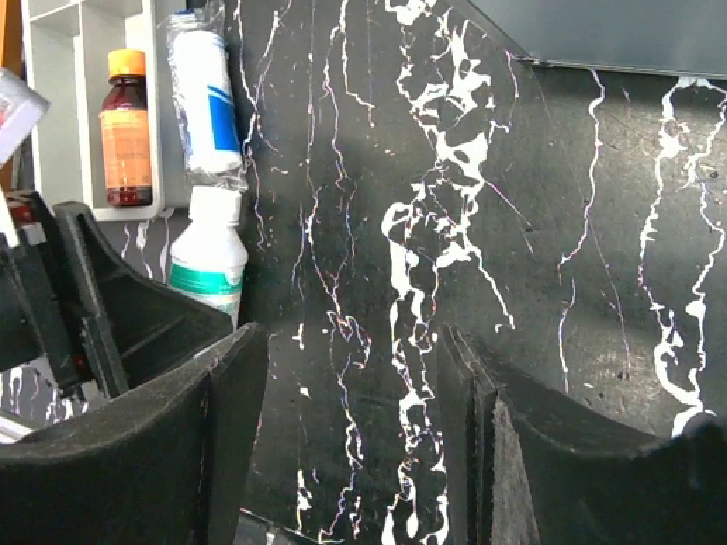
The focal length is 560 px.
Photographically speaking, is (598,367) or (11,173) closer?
(598,367)

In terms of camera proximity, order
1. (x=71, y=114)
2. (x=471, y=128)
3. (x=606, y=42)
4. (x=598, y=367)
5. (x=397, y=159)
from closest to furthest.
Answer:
1. (x=606, y=42)
2. (x=598, y=367)
3. (x=471, y=128)
4. (x=397, y=159)
5. (x=71, y=114)

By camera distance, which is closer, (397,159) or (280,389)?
(397,159)

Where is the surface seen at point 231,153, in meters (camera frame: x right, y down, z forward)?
(-0.080, -0.072, 0.338)

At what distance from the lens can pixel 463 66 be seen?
271mm

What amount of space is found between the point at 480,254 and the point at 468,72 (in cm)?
9.0

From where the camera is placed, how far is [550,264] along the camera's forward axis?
0.842ft

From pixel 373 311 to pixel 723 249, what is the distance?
172mm

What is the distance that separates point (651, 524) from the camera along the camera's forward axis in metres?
0.04

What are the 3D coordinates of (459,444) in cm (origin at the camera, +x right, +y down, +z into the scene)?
(2.0, 3.5, 11.3)

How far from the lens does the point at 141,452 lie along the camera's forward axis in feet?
0.22

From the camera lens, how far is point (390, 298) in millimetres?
305

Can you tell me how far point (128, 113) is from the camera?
1.149 ft

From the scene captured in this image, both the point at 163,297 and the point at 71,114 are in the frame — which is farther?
the point at 71,114

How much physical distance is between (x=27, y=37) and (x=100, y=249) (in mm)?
264

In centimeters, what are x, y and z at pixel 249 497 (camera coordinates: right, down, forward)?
(-7.8, 15.4, 37.9)

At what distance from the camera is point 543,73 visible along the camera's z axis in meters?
0.25

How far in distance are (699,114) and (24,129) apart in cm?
28.8

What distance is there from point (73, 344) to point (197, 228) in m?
0.10

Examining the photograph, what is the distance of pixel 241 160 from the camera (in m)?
0.35

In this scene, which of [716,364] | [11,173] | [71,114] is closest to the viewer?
[716,364]

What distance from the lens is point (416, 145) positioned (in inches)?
11.34

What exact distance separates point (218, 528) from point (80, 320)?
185 mm
